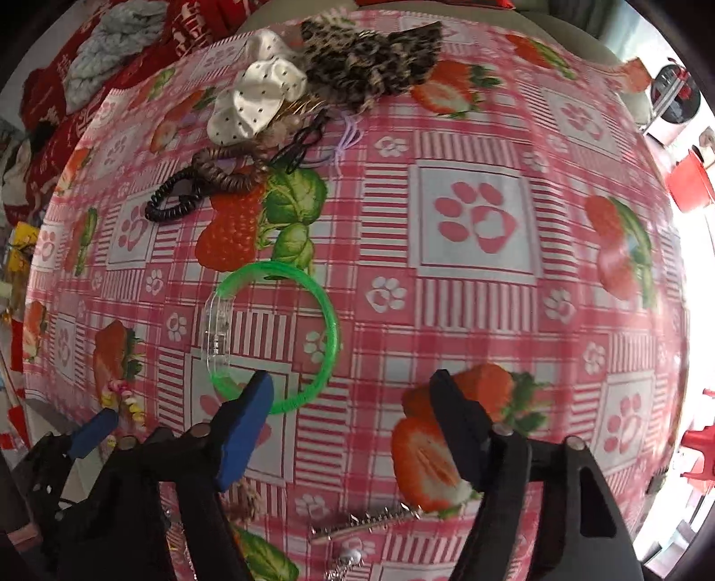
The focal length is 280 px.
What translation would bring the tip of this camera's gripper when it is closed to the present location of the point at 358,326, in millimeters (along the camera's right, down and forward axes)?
(3, -25, 8)

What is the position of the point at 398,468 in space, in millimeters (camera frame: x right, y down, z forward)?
(25, 84, 123)

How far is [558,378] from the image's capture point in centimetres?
11.5

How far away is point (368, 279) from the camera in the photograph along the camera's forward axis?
140 millimetres

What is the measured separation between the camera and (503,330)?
125mm

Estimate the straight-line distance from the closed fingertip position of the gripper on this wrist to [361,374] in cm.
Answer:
0.6

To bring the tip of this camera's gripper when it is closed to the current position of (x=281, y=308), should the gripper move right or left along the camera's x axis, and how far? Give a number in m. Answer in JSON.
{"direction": "left", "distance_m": 0.038}

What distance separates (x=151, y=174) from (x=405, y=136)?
0.219 meters

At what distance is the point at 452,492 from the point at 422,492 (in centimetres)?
1.6

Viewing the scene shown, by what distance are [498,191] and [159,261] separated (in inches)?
9.03

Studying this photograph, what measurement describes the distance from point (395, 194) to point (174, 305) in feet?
0.506

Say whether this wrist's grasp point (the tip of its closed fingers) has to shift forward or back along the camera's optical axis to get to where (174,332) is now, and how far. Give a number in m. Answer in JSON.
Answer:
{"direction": "forward", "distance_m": 0.023}

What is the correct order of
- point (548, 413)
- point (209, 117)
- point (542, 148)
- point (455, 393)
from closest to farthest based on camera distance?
point (455, 393), point (548, 413), point (542, 148), point (209, 117)

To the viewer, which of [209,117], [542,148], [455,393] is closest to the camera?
[455,393]

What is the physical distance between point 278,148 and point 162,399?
7.28 inches

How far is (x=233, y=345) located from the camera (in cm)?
14.5

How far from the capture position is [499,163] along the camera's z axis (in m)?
0.138

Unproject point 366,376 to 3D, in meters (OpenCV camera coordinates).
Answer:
(0.008, 0.035, 0.133)

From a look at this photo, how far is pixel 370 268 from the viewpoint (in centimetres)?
14.1

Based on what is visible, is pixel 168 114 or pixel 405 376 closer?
pixel 405 376

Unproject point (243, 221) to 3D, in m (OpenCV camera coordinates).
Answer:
(-0.066, -0.052, 0.156)

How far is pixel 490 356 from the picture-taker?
12.4 centimetres

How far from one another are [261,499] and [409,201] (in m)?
0.195

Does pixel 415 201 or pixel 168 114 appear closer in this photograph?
pixel 415 201

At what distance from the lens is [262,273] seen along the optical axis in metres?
0.147

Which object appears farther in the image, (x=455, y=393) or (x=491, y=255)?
(x=491, y=255)

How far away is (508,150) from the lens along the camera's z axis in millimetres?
138
